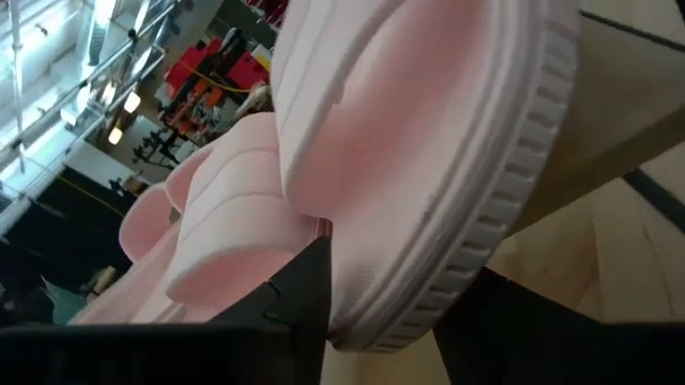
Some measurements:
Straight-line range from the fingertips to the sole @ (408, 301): 37 mm.
